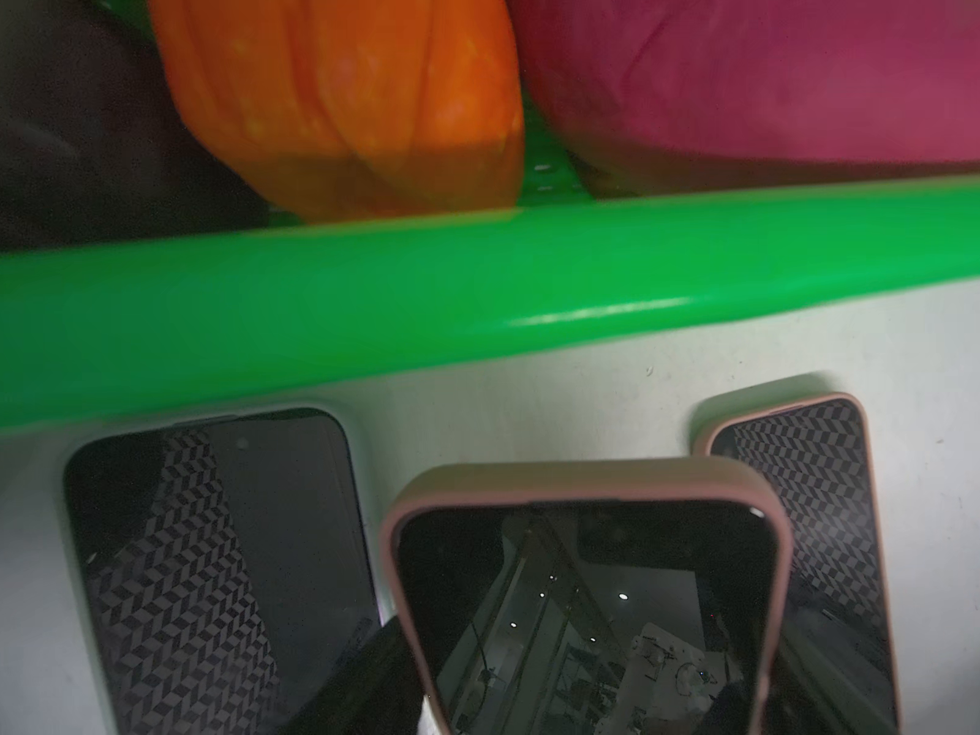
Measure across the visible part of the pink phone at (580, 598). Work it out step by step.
Physical span ≈ 6.8 cm
Opposite edges: (396, 604), (785, 593)
Span in the image = √((785 − 396)² + (604 − 593)²) = 389 px
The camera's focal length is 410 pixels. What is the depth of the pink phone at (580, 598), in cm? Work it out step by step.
Distance = focal length × physical span / span in the image = 410 × 6.8 / 389 = 7.2 cm
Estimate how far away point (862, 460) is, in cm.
17.3
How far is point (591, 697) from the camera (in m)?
0.082
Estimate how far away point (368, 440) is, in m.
0.135
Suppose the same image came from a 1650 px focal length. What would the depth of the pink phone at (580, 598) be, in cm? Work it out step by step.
Distance = focal length × physical span / span in the image = 1650 × 6.8 / 389 = 28.8 cm
